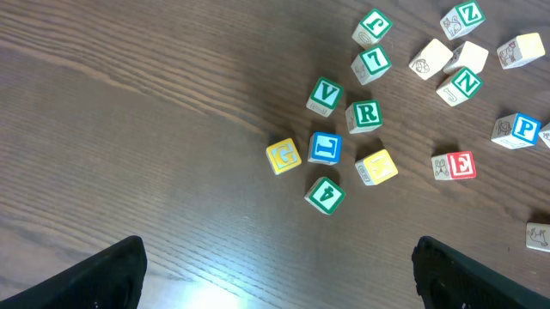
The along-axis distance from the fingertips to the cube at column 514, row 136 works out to 22.4cm.
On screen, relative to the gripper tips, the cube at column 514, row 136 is higher.
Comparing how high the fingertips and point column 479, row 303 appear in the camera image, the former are higher.
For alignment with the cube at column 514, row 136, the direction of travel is right.
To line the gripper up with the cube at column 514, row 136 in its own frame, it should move 27.3cm to the right and 4.7cm down.
